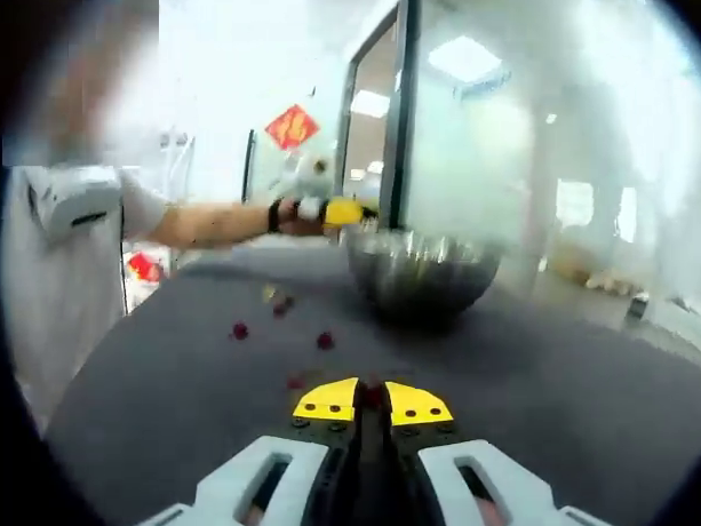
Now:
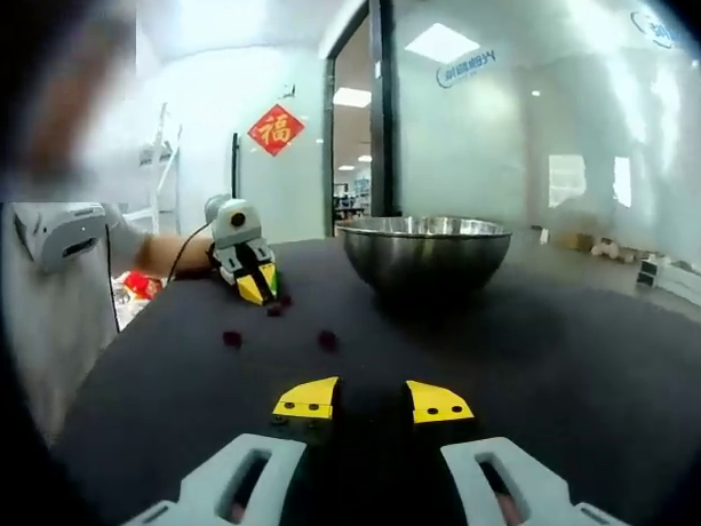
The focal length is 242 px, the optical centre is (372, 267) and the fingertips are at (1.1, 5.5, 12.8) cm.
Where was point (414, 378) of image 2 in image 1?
[394, 380]
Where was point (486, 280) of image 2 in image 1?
[475, 300]
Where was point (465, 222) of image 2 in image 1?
[461, 243]
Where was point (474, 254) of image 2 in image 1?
[465, 274]
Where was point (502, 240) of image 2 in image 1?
[491, 264]
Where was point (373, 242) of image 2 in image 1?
[374, 254]
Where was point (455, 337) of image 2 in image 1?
[441, 350]
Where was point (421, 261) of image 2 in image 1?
[417, 275]
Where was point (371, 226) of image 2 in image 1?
[374, 238]
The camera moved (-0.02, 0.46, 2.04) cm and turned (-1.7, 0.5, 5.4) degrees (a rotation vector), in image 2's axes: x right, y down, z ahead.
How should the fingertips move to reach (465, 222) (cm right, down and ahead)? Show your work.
Same point in image 1: (461, 243)
Lens distortion: small
Corrected for the turn = (461, 243) rotated by (1.7, -0.5, -5.4) degrees = (456, 228)
Parallax in x = 456 - 465 = -9 px, too small to triangulate
Estimated depth ≈ 31.7 cm
Right of the camera ≈ 13.1 cm
Down from the camera ≈ -6.3 cm
Offset = (right, down, depth) - fingertips = (13.1, -6.3, 31.7) - (1.1, 5.5, 12.8) = (12.0, -11.8, 18.9) cm
Would closing now pinch that exact spot? no
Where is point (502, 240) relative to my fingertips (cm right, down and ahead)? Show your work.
Same point in image 1: (491, 264)
Lens distortion: too large to triangulate
Estimated depth ≈ 20.0 cm
Right of the camera ≈ 12.0 cm
Down from the camera ≈ -2.4 cm
Offset = (right, down, depth) - fingertips = (12.0, -2.4, 20.0) - (1.1, 5.5, 12.8) = (10.9, -7.9, 7.2) cm
Would closing now pinch that exact spot? no
